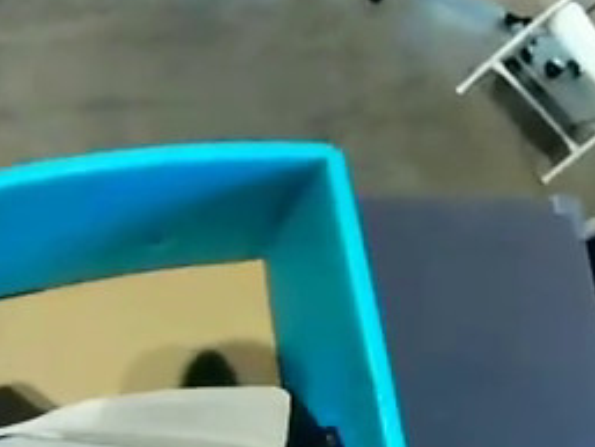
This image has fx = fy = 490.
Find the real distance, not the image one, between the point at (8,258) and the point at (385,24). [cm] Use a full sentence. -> distance from the point at (8,258) to the point at (385,24) is roughly 163.1 centimeters
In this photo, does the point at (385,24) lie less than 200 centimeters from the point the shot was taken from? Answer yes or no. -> yes
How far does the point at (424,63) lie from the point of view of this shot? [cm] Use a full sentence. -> The camera depth at the point at (424,63) is 159.9 centimeters.
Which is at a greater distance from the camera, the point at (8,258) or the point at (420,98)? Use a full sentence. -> Looking at the point at (8,258) and the point at (420,98), the one further back is the point at (420,98).
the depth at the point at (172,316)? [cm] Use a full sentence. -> The depth of the point at (172,316) is 29.7 centimeters.
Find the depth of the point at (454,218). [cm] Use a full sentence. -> Looking through the camera, the point at (454,218) is about 38.9 centimeters away.
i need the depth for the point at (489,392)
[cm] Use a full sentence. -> The depth of the point at (489,392) is 33.8 centimeters.
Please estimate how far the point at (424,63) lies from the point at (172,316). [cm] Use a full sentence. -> A string stretched from the point at (424,63) to the point at (172,316) would measure 152.6 centimeters.
